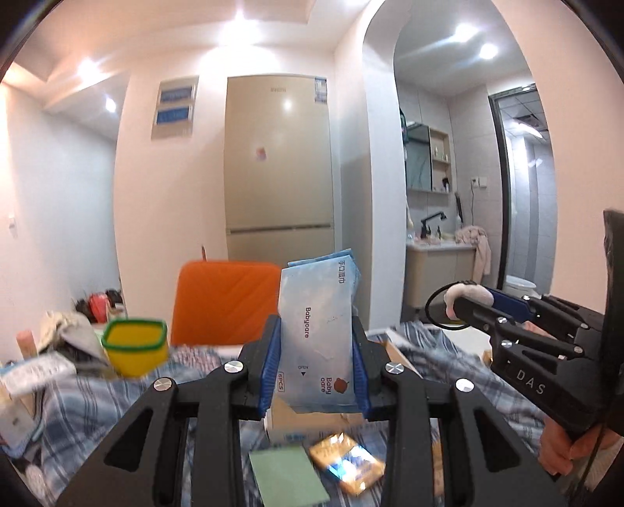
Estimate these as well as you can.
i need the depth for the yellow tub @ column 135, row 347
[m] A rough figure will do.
0.31
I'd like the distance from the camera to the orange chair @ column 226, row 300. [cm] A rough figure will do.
59
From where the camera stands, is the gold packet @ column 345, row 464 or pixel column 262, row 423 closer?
gold packet @ column 345, row 464
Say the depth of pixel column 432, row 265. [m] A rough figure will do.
1.43
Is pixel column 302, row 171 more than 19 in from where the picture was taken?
yes
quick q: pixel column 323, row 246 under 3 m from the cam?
yes
